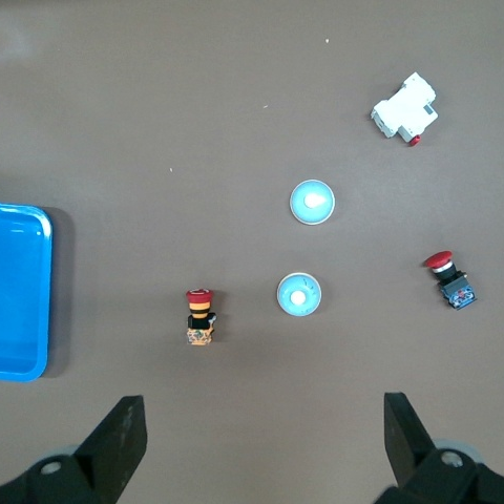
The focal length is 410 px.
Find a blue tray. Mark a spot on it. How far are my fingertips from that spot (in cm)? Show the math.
Where the fingertips would meet: at (264, 401), depth ~ 16.4 cm
Blue tray: at (2, 244), depth ~ 62.1 cm
Ahead = object depth - fingertip depth = 62.1 - 16.4 = 45.7 cm
Right of the fingertips ~ -43.5 cm
Down from the fingertips ~ -7.5 cm
Distance = sqrt(ahead**2 + right**2 + down**2) = sqrt(45.7**2 + (-43.5)**2 + (-7.5)**2) = 63.5 cm
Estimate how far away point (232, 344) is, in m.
0.613
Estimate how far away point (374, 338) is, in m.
0.599
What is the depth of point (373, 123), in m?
0.581
